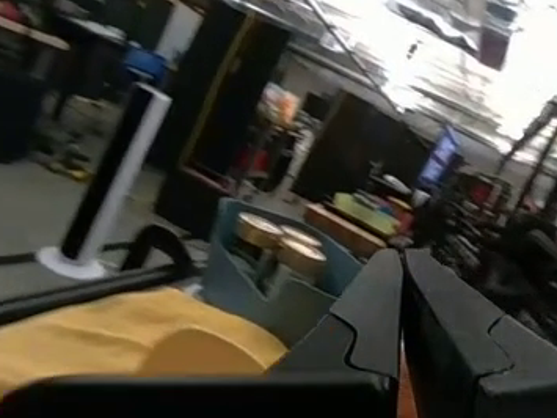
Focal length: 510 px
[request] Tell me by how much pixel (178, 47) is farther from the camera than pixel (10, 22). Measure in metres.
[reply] 1.69 m
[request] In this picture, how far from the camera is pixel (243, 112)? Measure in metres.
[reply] 4.49 m
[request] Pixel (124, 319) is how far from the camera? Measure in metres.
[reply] 0.48 m
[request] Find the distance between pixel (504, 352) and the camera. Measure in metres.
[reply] 0.06 m
